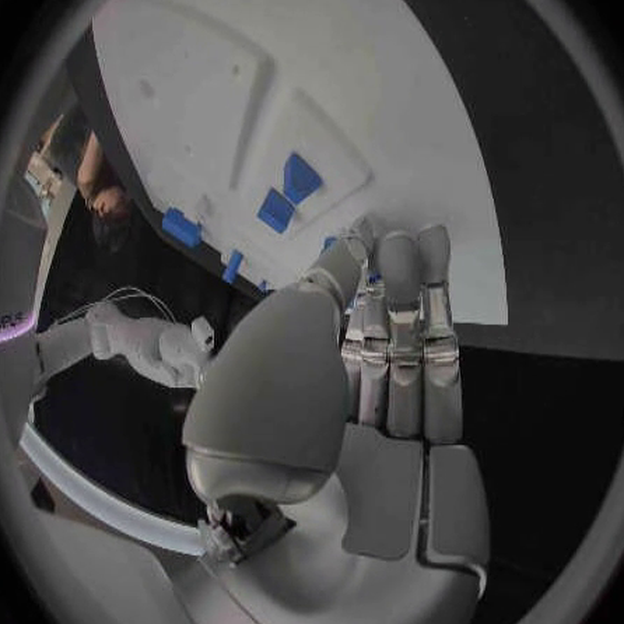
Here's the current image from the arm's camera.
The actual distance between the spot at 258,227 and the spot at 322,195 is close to 10.5 centimeters.
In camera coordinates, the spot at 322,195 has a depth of 11.2 centimeters.
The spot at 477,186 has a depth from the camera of 6.5 centimeters.
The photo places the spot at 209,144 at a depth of 10.7 centimeters.
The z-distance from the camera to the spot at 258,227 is 19.3 centimeters.
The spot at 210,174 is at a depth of 13.7 centimeters.
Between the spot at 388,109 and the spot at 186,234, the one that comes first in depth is the spot at 388,109.
